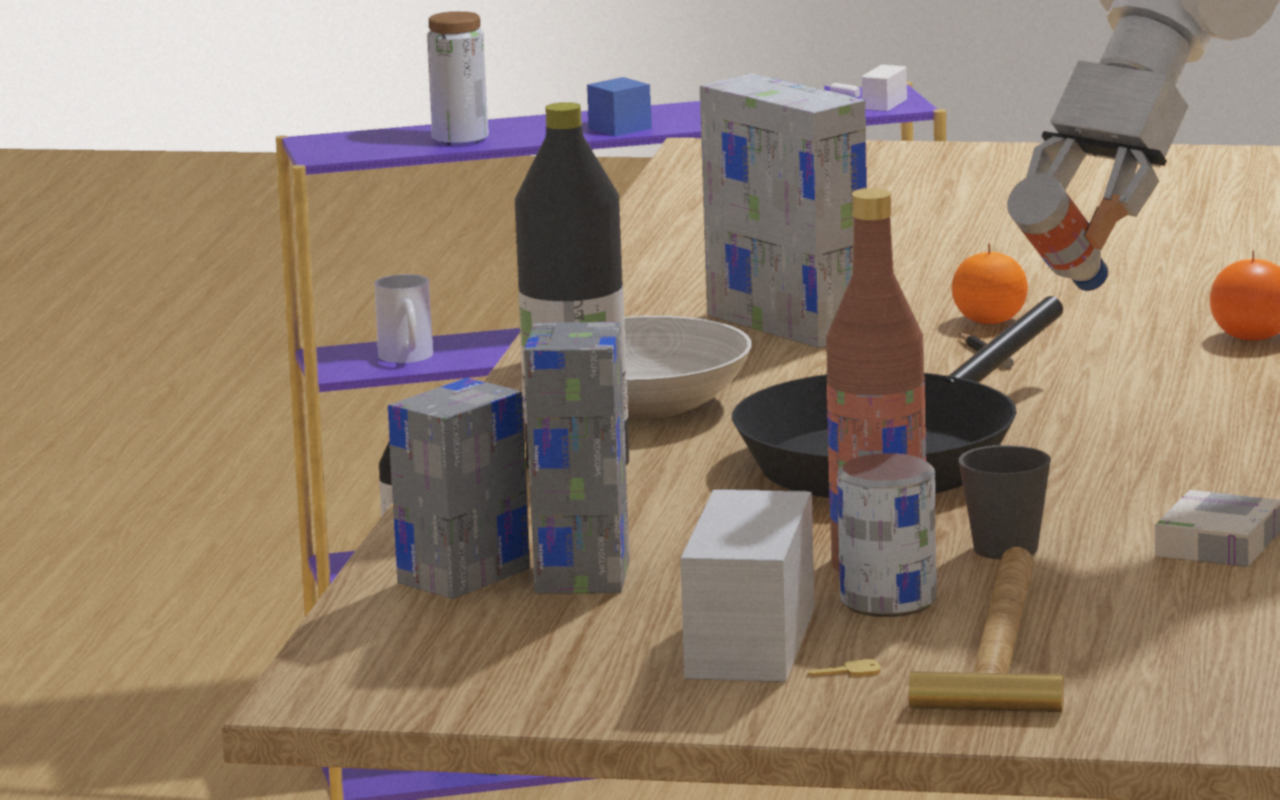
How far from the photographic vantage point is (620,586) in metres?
3.45

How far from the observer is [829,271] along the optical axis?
4.05m

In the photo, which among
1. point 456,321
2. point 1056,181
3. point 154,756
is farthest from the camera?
point 456,321

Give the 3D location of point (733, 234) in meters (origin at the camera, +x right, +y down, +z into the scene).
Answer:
(0.087, -0.154, 4.118)

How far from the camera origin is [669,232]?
175.63 inches

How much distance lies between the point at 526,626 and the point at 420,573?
12.3 cm

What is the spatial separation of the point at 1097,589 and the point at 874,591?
0.598ft

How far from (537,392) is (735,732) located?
37.3 cm

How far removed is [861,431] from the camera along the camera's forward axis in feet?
11.26

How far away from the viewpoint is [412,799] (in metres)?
5.42

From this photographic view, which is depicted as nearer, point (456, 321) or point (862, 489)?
point (862, 489)

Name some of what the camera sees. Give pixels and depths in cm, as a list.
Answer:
- hammer (994, 658): 321.9 cm
- cup (1005, 497): 347.1 cm

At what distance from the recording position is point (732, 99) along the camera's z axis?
4.08 metres

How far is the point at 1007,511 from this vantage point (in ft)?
11.41

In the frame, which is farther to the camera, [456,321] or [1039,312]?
[456,321]

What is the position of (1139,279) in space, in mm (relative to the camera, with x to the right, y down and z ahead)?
(478, -115, 4239)

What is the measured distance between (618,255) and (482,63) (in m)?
1.54

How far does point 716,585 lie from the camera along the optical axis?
3.24m
